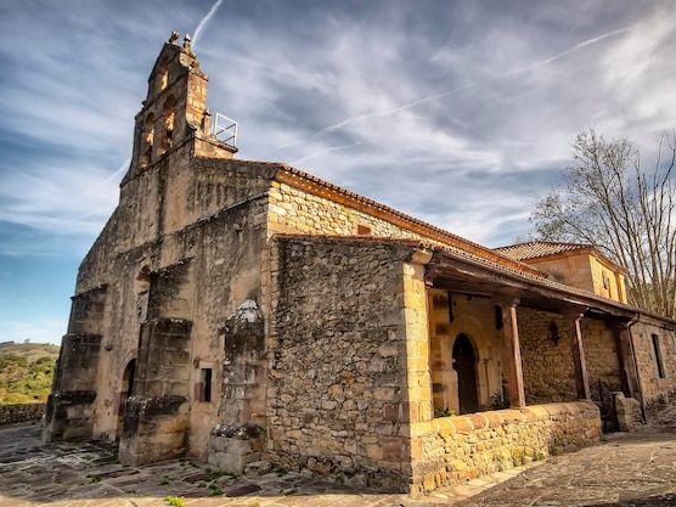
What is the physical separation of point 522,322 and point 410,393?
26.2 ft

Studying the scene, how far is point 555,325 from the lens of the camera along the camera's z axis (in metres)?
12.1

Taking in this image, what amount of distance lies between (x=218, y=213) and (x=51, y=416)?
7.39 m

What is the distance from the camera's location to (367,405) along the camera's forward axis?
646 centimetres

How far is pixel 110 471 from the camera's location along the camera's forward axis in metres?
7.97

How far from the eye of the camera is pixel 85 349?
12.6 m

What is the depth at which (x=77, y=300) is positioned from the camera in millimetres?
13282

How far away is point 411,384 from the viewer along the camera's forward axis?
612 centimetres

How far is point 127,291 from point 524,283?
10.6 meters

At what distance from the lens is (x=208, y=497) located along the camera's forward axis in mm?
6091

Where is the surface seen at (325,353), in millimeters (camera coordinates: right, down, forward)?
(-214, 1656, 7218)

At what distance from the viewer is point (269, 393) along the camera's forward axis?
25.5 feet

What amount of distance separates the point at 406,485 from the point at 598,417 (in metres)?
6.40

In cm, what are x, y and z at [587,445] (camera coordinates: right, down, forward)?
(522, 402, 912)

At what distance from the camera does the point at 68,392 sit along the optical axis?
11941mm

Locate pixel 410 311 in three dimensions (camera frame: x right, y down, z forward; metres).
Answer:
(1.06, 0.85, 6.37)

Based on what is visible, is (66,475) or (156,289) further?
(156,289)

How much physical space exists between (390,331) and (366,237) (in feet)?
5.12

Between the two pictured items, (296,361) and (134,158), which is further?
(134,158)

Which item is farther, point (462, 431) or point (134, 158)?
point (134, 158)

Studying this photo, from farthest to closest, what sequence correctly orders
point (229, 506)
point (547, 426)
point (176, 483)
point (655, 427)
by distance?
point (655, 427)
point (547, 426)
point (176, 483)
point (229, 506)

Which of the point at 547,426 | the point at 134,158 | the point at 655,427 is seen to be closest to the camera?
the point at 547,426

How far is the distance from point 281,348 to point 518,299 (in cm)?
462
